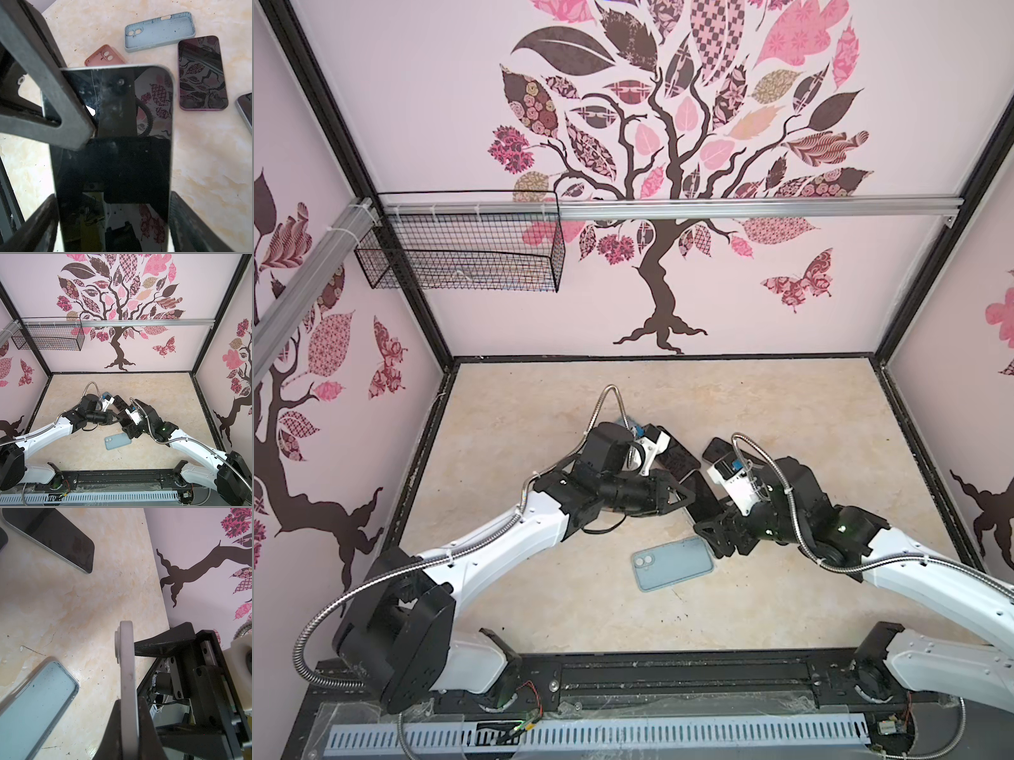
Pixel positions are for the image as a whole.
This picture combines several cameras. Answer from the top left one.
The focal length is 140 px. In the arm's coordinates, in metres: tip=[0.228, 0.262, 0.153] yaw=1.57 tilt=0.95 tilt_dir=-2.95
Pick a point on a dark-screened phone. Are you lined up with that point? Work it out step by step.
Dark-screened phone: at (114, 163)
Spot straight below the gripper: (111, 200)
Gap right in the image ≈ 0.007 m
Gap up in the image ≈ 0.018 m
Image right, in the arm's axes = (cos(yaw), sin(yaw)) = (cos(1.57), sin(1.57)) = (0.001, 1.000)
Image up, in the arm's axes = (-sin(yaw), cos(yaw)) = (-1.000, 0.001)
Move = gap right × image right + gap up × image up = 0.007 × (0.001, 1.000) + 0.018 × (-1.000, 0.001) = (-0.018, 0.007) m
New position = tip + move = (0.228, 0.262) + (-0.018, 0.007) = (0.210, 0.269) m
Length of the move = √((-0.018)² + 0.007²) = 0.019 m
Lined up (within 0.02 m)? 0.019 < 0.02, so yes
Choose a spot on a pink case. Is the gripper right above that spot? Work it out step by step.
Pink case: at (104, 57)
Spot straight below the gripper: (111, 200)
Gap right in the image ≈ -0.050 m
Gap up in the image ≈ 0.279 m
Image right, in the arm's axes = (cos(yaw), sin(yaw)) = (cos(1.57), sin(1.57)) = (0.001, 1.000)
Image up, in the arm's axes = (-sin(yaw), cos(yaw)) = (-1.000, 0.001)
Move = gap right × image right + gap up × image up = -0.050 × (0.001, 1.000) + 0.279 × (-1.000, 0.001) = (-0.279, -0.050) m
New position = tip + move = (0.228, 0.262) + (-0.279, -0.050) = (-0.051, 0.212) m
Length of the move = √((-0.279)² + (-0.050)²) = 0.283 m
Lined up (within 0.02 m)? 0.283 ≥ 0.02, so no
